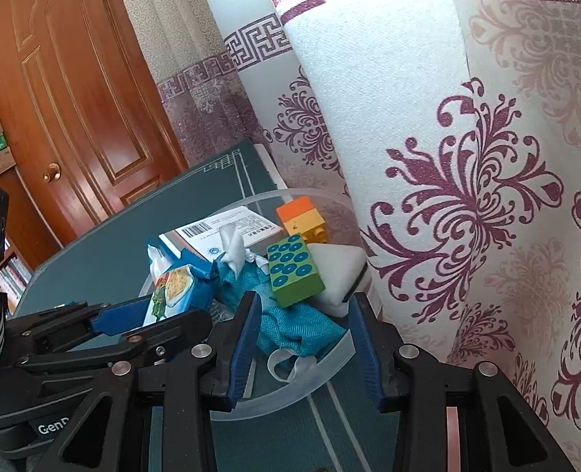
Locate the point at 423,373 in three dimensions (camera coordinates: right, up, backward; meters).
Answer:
(0.038, -0.040, -0.065)

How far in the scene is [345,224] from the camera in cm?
23.5

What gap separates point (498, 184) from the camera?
4.45 inches

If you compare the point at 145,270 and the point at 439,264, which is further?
the point at 145,270

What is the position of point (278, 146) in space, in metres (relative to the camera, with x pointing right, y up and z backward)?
(-0.016, 0.116, -0.344)

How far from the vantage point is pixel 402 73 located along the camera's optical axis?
2.51 inches

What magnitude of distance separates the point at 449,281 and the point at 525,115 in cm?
9.0

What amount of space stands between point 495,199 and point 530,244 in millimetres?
43

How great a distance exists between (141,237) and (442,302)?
44.6 centimetres

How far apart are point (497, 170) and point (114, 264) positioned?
49.0cm

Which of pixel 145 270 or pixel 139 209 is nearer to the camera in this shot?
pixel 145 270

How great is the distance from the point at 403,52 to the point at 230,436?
0.704ft

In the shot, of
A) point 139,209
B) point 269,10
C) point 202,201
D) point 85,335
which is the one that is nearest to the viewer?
point 85,335

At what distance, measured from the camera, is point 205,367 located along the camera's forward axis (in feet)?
0.243

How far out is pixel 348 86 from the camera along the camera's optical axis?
0.072m

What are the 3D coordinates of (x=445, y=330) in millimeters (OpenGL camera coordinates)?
(88, -55, -132)

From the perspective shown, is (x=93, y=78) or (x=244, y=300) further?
(x=93, y=78)

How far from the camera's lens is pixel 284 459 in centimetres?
12.4

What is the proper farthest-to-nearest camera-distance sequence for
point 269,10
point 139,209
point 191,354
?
point 139,209 > point 269,10 > point 191,354

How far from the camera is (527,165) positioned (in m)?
0.098

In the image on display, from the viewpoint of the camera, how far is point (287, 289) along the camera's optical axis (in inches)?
6.18

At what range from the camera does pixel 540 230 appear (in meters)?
0.110

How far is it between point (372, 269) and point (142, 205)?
551mm
